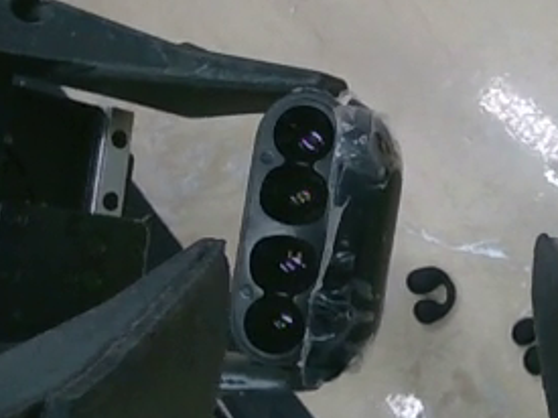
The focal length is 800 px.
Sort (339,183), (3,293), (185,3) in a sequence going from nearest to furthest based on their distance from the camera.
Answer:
(339,183)
(3,293)
(185,3)

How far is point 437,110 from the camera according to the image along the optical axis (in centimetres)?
41.8

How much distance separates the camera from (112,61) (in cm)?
20.5

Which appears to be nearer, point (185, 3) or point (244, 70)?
point (244, 70)

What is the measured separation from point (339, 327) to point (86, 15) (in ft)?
0.331

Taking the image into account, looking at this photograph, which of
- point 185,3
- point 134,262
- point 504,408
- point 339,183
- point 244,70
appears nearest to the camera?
point 339,183

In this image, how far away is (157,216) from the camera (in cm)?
49.0

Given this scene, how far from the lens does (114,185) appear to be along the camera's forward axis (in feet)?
0.848

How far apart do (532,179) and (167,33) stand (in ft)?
0.875

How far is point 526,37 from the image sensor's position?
0.404 m

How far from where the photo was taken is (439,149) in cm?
41.1

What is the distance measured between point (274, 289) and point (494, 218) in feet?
0.732

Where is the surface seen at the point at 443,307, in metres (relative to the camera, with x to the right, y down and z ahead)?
(0.079, 0.047, 0.382)

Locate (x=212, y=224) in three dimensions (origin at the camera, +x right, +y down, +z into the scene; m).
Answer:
(-0.037, 0.008, 0.468)

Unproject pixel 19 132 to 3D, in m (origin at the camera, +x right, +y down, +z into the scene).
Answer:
(-0.074, -0.022, 0.239)

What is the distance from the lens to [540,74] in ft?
1.294

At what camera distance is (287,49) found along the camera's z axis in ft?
1.569

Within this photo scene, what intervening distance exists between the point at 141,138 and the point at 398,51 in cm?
17.5

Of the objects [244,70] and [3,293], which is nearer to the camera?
[244,70]

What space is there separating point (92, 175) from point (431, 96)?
8.83 inches

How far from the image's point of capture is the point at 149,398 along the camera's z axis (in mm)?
99

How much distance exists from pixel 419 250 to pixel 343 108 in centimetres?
22.5

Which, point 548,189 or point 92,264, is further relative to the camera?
point 548,189
